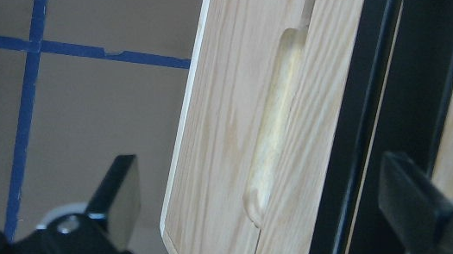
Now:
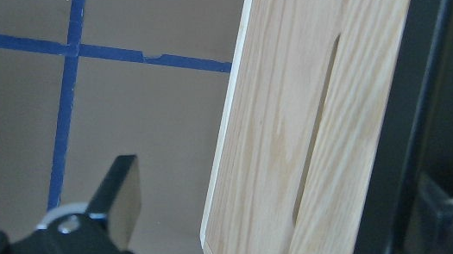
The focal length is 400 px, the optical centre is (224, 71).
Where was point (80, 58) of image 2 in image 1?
[42, 54]
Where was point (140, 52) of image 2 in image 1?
[101, 49]
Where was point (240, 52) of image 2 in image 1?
[198, 49]
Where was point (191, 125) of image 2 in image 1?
[151, 119]
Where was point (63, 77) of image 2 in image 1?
[25, 72]
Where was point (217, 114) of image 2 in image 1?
[177, 108]
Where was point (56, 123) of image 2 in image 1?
[18, 117]
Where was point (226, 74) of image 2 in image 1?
[184, 70]
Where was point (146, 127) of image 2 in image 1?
[107, 120]
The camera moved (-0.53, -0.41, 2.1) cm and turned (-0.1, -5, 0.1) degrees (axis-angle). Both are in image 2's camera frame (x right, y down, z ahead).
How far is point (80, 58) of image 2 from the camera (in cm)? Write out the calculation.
Same point in image 1: (42, 54)
Lens distortion: small
Without the rotation = (42, 54) rotated by (0.1, 5, -0.1) degrees = (83, 54)
Parallax in y = 54 - 58 = -4 px, too small to triangulate
Depth: about 30.7 cm
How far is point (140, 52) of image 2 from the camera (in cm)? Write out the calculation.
Same point in image 1: (101, 49)
Lens distortion: small
Without the rotation = (101, 49) rotated by (0.1, 5, -0.1) degrees = (138, 49)
Parallax in y = 49 - 52 = -3 px, too small to triangulate
Depth: about 32.2 cm
